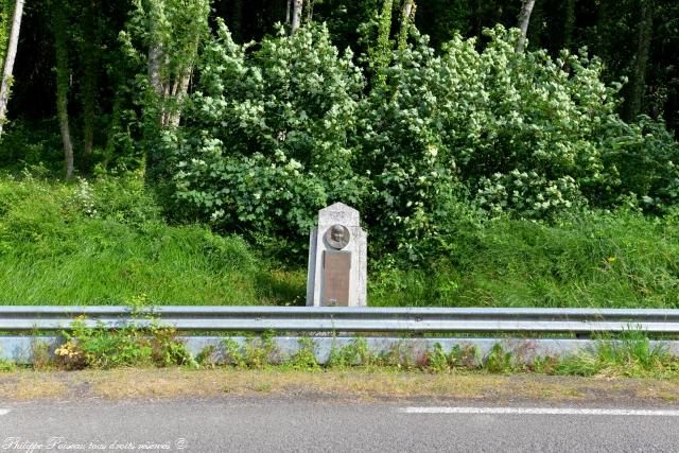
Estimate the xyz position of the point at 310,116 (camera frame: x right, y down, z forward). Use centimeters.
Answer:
(-50, -187, 1058)

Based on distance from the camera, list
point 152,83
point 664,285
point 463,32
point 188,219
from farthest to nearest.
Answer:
point 463,32 > point 152,83 > point 188,219 > point 664,285

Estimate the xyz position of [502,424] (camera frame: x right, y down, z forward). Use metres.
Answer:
(1.22, 1.49, 4.68)

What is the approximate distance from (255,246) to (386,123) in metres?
3.10

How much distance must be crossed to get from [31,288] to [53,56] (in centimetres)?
1995

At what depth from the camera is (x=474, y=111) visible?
10359mm

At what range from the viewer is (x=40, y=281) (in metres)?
8.16

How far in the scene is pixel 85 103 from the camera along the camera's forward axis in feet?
63.4

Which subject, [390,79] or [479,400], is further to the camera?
[390,79]

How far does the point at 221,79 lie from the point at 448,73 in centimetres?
388

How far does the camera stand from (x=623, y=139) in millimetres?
10648

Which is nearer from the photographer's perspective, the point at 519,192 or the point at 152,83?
the point at 519,192

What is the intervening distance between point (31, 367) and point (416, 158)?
619 centimetres

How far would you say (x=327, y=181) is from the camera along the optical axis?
983cm

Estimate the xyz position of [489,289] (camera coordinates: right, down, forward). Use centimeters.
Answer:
(196, 82, 816)

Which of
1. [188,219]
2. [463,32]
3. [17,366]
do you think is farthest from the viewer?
[463,32]

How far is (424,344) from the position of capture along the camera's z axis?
633 centimetres

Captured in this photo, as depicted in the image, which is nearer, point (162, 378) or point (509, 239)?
point (162, 378)

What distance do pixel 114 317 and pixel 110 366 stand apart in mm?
497

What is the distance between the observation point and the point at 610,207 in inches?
415

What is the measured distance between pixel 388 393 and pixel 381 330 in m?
1.08

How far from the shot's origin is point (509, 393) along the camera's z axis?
17.7ft

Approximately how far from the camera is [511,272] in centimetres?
845
